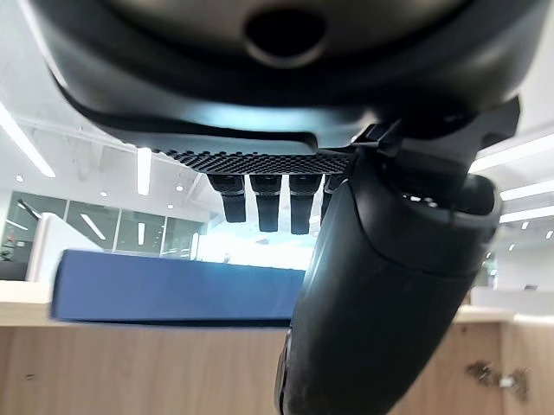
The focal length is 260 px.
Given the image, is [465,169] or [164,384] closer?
[465,169]

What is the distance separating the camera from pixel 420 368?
0.07 meters

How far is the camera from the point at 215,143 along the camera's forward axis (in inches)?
2.57

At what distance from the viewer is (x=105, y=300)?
11.0 centimetres

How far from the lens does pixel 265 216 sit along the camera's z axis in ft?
0.56

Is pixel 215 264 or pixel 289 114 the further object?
pixel 215 264

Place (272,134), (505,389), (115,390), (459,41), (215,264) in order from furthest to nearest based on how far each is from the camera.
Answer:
(505,389) > (115,390) > (215,264) > (272,134) > (459,41)

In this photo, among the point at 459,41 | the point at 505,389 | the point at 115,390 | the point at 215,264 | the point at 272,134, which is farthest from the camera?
the point at 505,389

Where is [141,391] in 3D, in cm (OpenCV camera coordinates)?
(-17.4, 20.6, 30.8)

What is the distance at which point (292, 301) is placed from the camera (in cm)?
13.7

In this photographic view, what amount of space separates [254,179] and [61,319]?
99 mm

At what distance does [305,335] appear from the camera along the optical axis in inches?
2.90

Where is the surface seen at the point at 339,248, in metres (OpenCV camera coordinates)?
(0.012, 0.007, 0.062)

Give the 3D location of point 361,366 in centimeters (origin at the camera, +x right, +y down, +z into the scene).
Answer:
(1.9, 3.9, 6.8)

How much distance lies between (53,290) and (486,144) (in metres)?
0.15

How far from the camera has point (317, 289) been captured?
69 millimetres

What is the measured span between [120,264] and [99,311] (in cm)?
2.0

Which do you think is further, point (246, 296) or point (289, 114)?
point (246, 296)

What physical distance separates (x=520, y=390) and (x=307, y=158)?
600mm

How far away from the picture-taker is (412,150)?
4.9 centimetres

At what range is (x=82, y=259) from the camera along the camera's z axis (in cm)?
11.1

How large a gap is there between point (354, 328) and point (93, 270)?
11.0 centimetres
